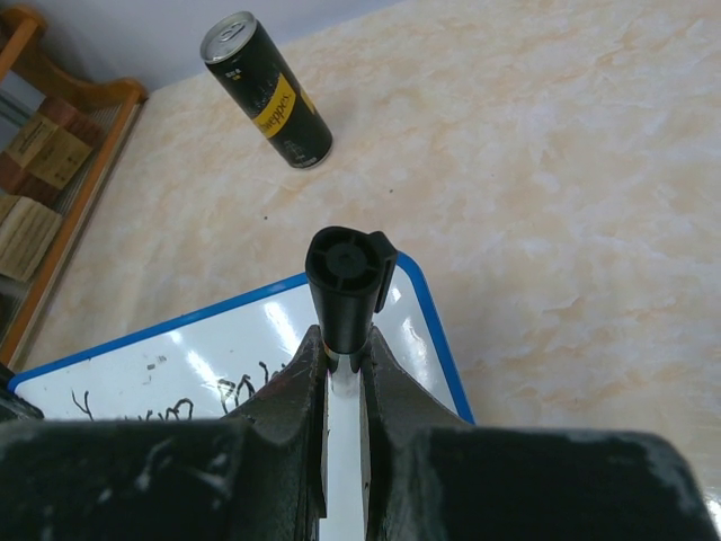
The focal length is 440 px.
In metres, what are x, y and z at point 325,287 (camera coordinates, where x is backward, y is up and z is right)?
(-0.071, -0.002, -0.006)

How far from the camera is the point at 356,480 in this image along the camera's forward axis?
22.3cm

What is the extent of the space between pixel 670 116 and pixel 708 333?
0.552ft

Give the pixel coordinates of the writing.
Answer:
[242,392]

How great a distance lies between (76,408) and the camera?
0.280m

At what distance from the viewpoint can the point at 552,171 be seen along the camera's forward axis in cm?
34.8

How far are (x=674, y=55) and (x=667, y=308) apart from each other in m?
0.215

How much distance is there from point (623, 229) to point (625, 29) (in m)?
0.197

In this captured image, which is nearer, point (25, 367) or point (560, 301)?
point (560, 301)

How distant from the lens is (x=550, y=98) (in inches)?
14.89

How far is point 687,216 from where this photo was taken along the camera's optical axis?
0.961 ft

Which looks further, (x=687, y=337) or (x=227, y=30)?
(x=227, y=30)

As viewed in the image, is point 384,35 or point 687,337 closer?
point 687,337

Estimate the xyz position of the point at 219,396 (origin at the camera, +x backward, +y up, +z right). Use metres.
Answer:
(-0.244, -0.067, -0.078)

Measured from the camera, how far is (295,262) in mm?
419

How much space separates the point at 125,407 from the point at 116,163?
495 mm

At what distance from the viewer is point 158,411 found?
0.259 meters

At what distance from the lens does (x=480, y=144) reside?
38.8 centimetres
